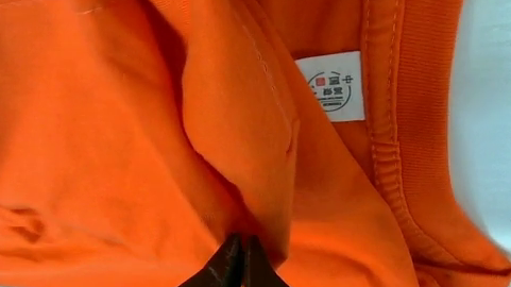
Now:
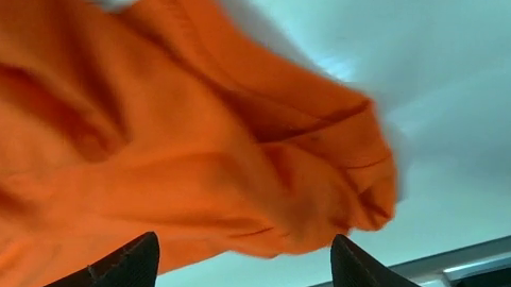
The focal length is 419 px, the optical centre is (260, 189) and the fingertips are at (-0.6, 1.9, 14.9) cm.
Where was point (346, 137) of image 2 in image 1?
[474, 285]
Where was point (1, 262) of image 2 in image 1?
[42, 248]
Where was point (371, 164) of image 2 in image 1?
out of view
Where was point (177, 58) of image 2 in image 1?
[375, 184]
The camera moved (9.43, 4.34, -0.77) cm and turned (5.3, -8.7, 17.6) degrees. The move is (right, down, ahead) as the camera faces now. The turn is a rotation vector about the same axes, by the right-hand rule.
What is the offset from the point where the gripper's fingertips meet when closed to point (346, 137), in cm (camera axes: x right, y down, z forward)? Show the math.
Match in image 1: (474, 285)
Lens distortion: small
Corrected for the turn = (474, 285) rotated by (-5.3, 8.7, -17.6) degrees = (595, 249)
Disparity in x = 595 - 346 = 249 px
Pixels from centre = 595 - 260 = 335 px
Depth = (focal length * move right - pixels from centre * move ahead) / disparity = (419 * 9.43 - 335 * (-0.77)) / 249 = (3951.17 - (-257.95)) / 249 = 4209.12 / 249 = 16.9 cm
Right of the camera = (x - centre x) * depth / focal length = (346 - 260) * 16.9 / 419 = 3.5 cm
Down from the camera = (y - centre y) * depth / focal length = (137 - 189) * 16.9 / 419 = -2.1 cm
From the fingertips = (right, down, depth) - fingertips = (3.5, -2.1, 16.9) - (-0.6, 1.9, 14.9) = (4.1, -4.0, 2.0) cm
If I closed now, would that point be between the fingertips? no
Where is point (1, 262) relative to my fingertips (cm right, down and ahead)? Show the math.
Match in image 1: (42, 248)
Lens distortion: small
Corrected for the turn = (42, 248) rotated by (-5.3, 8.7, -17.6) degrees = (145, 335)
Disparity in x = 145 - 1 = 144 px
Pixels from centre = 145 - 260 = -115 px
Depth = (focal length * move right - pixels from centre * move ahead) / disparity = (419 * 9.43 - (-115) * (-0.77)) / 144 = (3951.17 - 88.55) / 144 = 3862.62 / 144 = 26.8 cm
Right of the camera ~ -16.8 cm
Down from the camera ~ 4.7 cm
From the fingertips = (right, down, depth) - fingertips = (-16.8, 4.7, 26.8) - (-0.6, 1.9, 14.9) = (-16.2, 2.8, 11.9) cm
If I closed now, would that point be between the fingertips? no
